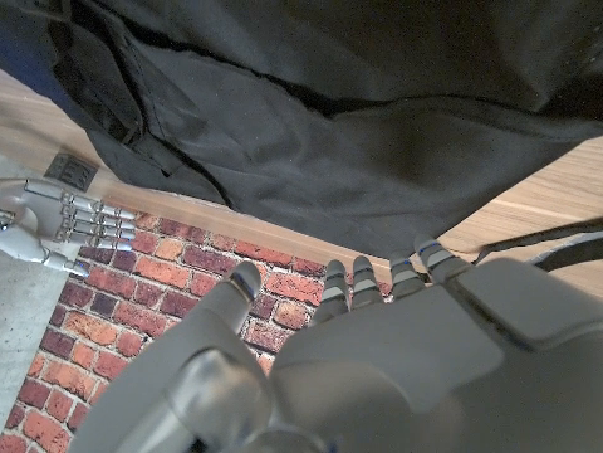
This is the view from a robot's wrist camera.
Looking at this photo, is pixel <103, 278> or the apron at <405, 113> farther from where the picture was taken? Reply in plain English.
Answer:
Pixel <103, 278>, by depth.
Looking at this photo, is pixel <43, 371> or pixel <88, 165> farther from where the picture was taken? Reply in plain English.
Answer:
Pixel <43, 371>, by depth.
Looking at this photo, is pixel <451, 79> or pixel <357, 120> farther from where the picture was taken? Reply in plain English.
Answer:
Pixel <357, 120>, by depth.
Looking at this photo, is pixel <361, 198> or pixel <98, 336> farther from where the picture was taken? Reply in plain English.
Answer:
Pixel <98, 336>, by depth.
